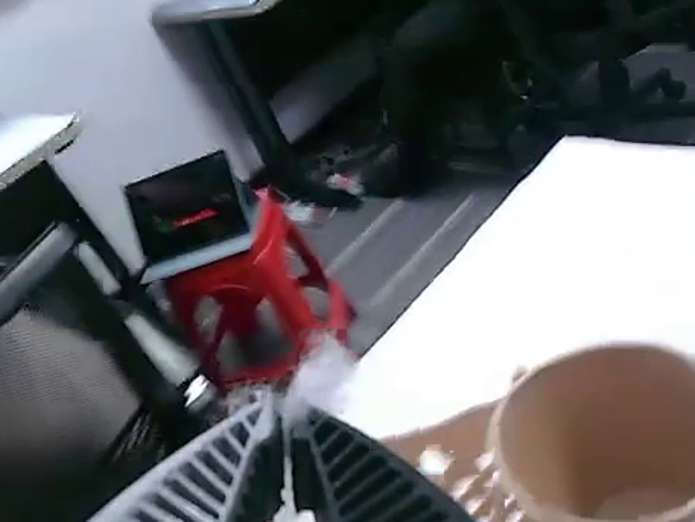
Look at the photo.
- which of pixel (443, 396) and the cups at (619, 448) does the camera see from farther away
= pixel (443, 396)
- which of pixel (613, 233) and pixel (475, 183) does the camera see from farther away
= pixel (475, 183)
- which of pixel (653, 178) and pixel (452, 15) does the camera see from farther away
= pixel (452, 15)
